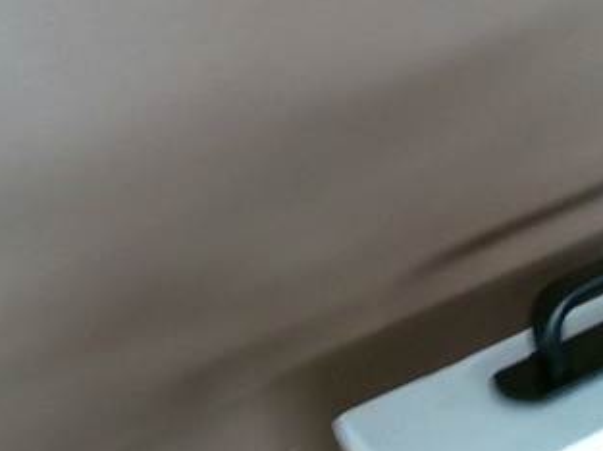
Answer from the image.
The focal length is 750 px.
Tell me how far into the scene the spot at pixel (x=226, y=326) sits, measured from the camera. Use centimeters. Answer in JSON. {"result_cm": 40.0}
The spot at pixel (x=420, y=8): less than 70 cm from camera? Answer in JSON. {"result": true}
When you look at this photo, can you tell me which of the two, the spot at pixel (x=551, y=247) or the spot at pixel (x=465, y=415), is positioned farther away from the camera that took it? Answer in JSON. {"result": "spot at pixel (x=551, y=247)"}
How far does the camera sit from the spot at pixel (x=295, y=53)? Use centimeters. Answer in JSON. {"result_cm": 38.6}
